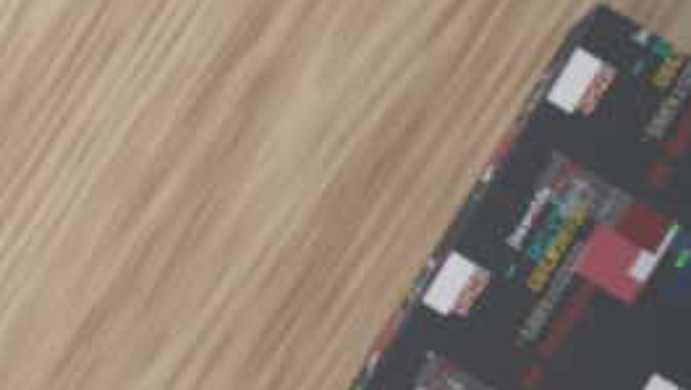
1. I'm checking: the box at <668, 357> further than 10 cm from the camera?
yes
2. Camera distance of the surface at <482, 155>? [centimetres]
25.6 cm
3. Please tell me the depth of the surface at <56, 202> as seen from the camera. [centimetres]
25.9 cm
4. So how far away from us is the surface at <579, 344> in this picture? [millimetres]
220 mm
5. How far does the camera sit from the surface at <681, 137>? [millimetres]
219 mm
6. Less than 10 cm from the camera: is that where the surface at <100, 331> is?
no
